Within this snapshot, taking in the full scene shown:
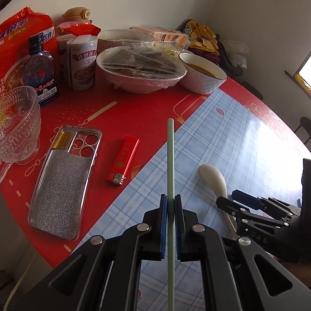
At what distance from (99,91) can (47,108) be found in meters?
0.120

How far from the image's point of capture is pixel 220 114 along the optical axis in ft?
1.156

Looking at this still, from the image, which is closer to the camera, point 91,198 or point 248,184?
point 91,198

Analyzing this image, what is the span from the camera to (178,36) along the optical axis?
513 millimetres

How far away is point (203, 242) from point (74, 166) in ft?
0.626

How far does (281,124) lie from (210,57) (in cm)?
49.5

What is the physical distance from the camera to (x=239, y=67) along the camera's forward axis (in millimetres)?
845

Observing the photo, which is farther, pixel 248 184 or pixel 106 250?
pixel 248 184

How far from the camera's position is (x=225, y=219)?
20.3cm

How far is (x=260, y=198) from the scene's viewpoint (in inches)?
7.56

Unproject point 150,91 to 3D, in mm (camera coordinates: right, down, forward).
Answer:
(-12, -139, 311)

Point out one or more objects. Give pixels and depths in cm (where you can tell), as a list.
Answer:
- red tablecloth (122,114): 27.1 cm
- can (81,64): 22.9 cm
- bottle (39,70)
- white bowl (203,74): 30.3 cm
- glass cup (7,128)
- glittery phone case (65,175): 18.2 cm

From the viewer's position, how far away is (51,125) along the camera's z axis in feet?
0.727

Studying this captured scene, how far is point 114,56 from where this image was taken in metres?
0.270

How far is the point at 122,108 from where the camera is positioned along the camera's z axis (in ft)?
0.918

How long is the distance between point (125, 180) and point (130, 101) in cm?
17.4

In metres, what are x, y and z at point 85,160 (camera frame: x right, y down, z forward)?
(-0.100, 0.006, 0.200)

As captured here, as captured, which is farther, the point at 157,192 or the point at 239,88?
the point at 239,88
